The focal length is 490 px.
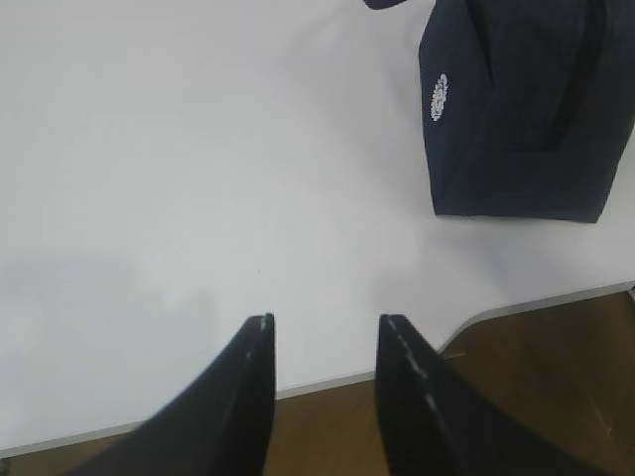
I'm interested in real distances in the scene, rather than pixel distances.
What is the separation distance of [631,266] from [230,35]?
44.9cm

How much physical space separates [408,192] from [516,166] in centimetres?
10.1

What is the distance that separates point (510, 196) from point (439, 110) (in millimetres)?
82

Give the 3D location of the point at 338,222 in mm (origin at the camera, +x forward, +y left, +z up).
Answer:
(393, -17, -1)

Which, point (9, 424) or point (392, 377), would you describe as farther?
point (9, 424)

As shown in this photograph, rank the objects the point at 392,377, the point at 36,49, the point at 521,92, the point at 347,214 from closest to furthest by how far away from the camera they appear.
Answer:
the point at 392,377
the point at 521,92
the point at 347,214
the point at 36,49

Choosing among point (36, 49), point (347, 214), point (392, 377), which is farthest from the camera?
point (36, 49)

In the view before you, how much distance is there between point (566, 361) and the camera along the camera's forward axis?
3.382ft

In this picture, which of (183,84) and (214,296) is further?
(183,84)

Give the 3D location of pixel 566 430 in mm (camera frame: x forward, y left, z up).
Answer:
(961, -485, -408)

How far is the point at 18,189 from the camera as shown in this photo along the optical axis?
428 mm

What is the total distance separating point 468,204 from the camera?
1.189ft

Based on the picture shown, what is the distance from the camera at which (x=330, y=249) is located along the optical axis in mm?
378

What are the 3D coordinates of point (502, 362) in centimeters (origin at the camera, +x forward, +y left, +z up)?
(103.5, -38.9, -29.6)

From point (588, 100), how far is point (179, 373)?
302 mm

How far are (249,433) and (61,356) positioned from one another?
1.004 feet

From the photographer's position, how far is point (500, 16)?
0.259m

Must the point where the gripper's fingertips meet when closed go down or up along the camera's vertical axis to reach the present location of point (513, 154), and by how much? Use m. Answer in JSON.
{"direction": "up", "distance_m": 0.075}

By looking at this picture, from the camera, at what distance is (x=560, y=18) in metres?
0.248

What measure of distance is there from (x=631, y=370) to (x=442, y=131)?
93.7 cm

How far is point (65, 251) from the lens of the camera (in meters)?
0.387

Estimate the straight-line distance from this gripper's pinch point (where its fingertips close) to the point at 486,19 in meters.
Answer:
0.225

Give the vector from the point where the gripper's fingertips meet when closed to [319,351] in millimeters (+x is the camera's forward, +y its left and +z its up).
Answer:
(210, 1, -56)

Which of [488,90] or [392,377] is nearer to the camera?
[392,377]

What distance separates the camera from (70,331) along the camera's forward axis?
0.347 meters

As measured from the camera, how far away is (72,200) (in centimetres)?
41.8

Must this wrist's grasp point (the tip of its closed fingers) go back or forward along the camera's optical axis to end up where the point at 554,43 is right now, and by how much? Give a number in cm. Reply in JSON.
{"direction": "forward", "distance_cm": 13.4}
